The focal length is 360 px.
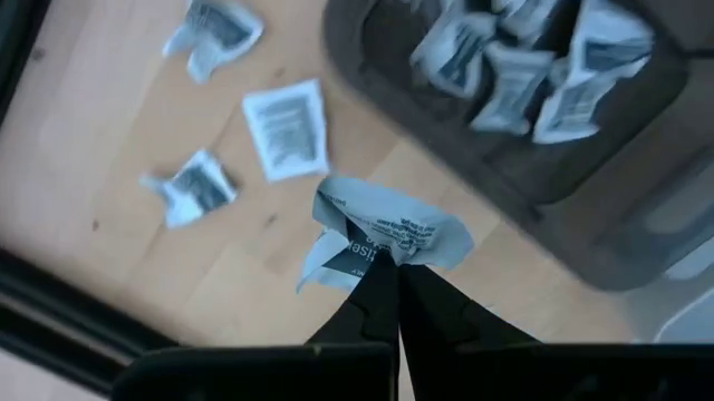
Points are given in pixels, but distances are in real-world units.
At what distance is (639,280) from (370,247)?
18.8cm

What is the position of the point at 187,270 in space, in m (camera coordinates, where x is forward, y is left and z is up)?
(0.271, 0.130, -0.050)

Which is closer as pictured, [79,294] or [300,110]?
[300,110]

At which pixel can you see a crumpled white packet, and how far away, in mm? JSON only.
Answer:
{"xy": [379, 234], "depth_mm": 108}

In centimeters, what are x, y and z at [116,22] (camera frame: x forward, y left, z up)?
(20.3, 13.9, 10.4)

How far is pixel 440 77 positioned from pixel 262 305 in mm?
210

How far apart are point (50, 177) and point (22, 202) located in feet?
0.105

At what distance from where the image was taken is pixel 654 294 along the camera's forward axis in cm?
19.8

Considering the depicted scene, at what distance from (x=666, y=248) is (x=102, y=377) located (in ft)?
1.336

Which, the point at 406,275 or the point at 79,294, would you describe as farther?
the point at 79,294

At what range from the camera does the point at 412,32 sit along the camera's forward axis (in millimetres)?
201

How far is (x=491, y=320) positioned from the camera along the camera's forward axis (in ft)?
0.214

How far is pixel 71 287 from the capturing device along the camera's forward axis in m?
0.278

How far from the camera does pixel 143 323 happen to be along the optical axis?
292 mm

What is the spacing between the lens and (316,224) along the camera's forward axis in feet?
0.826

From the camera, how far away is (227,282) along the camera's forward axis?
10.81 inches

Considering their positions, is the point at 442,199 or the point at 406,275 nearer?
the point at 406,275

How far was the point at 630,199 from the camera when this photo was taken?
0.240 metres
